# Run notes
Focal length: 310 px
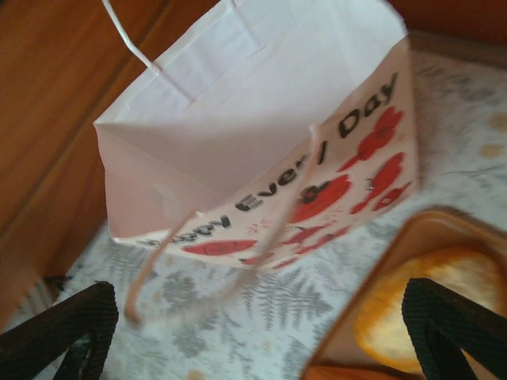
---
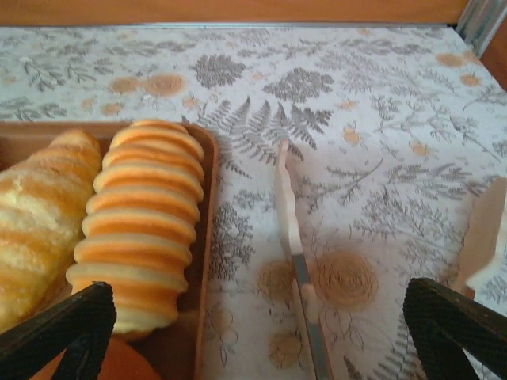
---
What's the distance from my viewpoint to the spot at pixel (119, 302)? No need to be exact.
The camera is 0.15 m from the spot at pixel (119, 302).
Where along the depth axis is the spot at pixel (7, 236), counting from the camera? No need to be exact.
Approximately 0.16 m.
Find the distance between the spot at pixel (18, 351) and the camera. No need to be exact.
That's 0.06 m.
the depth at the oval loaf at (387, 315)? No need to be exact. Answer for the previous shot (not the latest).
The camera is 0.29 m from the oval loaf at (387, 315).
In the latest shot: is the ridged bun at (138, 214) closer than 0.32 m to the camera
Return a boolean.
True
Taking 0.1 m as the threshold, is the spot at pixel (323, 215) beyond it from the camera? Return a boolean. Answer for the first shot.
True
